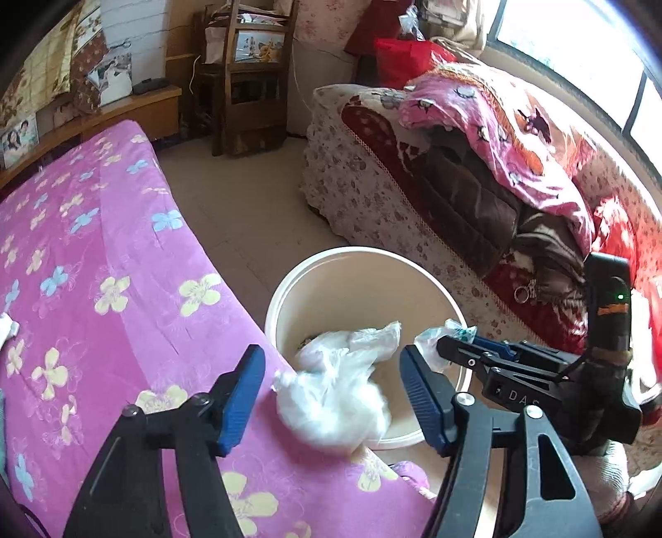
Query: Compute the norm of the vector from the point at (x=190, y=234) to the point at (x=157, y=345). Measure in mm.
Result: 113 millimeters.
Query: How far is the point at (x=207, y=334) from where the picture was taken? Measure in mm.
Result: 157 millimeters.
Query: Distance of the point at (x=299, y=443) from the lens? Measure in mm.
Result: 129 millimeters.
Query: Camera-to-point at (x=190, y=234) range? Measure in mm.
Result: 210 millimeters.
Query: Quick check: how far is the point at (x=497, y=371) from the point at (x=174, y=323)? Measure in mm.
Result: 212 millimeters.
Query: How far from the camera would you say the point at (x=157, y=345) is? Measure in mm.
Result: 142 millimeters.
